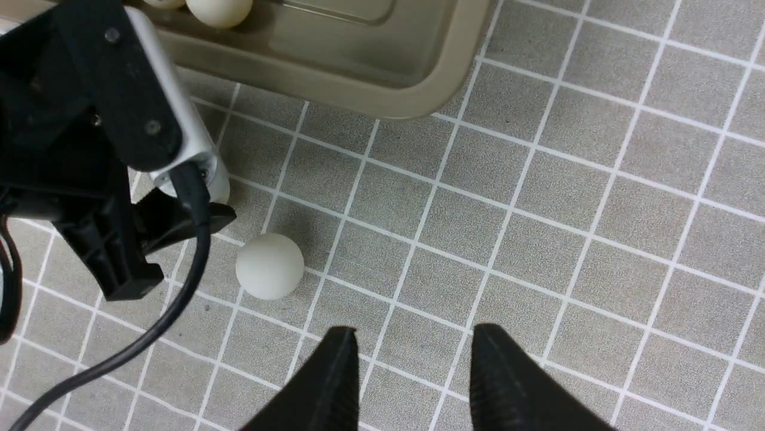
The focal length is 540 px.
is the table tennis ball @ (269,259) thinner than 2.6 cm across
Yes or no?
No.
